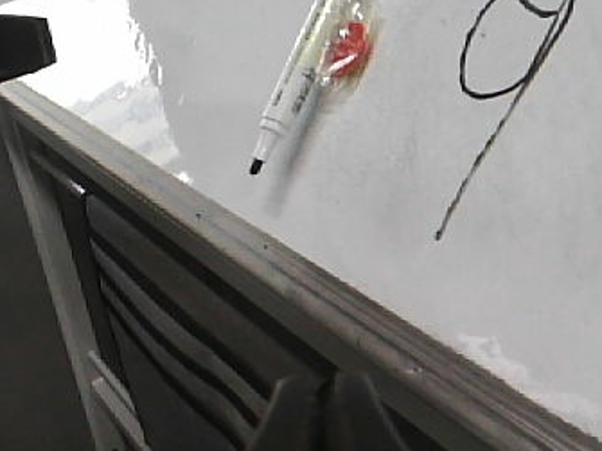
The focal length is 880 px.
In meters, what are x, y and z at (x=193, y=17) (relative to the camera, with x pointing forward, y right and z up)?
(0.559, -0.069, 0.133)

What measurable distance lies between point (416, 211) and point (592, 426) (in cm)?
11.7

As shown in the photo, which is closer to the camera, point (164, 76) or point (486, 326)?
point (486, 326)

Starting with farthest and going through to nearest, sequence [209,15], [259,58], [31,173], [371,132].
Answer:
[31,173]
[209,15]
[259,58]
[371,132]

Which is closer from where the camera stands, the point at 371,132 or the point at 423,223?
the point at 423,223

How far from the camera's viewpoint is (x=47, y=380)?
1.27 meters

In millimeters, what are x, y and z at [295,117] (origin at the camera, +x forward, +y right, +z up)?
(438, -3, 54)

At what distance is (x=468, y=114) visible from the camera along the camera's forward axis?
0.35 metres

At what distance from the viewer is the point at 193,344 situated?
0.62 m

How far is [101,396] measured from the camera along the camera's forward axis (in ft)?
3.79

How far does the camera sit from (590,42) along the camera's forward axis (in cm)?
31.9

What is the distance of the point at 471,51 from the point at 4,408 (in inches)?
42.25

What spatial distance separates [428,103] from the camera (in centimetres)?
37.1

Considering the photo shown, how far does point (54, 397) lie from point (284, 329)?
3.056 feet

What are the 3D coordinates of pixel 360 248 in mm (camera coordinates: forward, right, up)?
(373, 25, -10)

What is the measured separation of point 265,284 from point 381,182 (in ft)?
0.24

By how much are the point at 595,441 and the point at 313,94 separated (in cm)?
22.9

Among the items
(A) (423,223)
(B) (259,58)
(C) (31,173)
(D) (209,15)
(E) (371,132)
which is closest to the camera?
(A) (423,223)

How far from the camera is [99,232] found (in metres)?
0.73

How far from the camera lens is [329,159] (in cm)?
40.9

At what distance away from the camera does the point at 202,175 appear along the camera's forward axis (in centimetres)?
49.0

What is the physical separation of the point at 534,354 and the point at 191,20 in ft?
1.15

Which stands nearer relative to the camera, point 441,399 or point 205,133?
point 441,399
